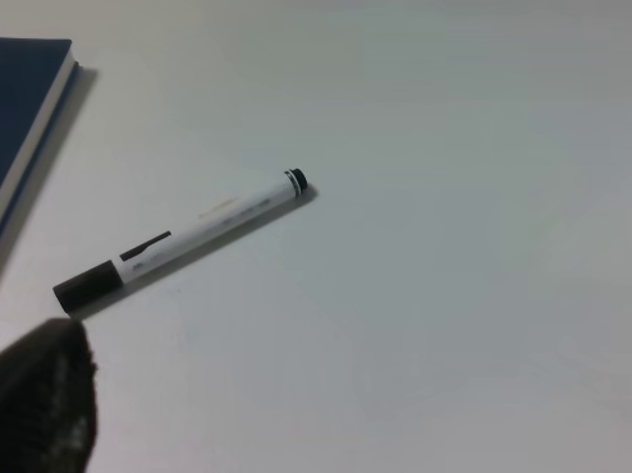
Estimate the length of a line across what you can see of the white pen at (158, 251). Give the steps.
Physical size ≈ 14.2 cm
Edges: (60, 301), (305, 179)
Apparent size = sqrt((305 - 60)^2 + (301 - 179)^2) = 274 px
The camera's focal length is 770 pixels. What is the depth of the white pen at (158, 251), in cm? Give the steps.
Depth = focal length * physical size / apparent size = 770 * 14.2 / 274 = 39.9 cm
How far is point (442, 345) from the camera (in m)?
0.382
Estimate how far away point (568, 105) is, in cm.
49.2
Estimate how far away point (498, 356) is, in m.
0.378
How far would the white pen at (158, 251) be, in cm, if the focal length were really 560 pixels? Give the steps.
Depth = focal length * physical size / apparent size = 560 * 14.2 / 274 = 29.0 cm
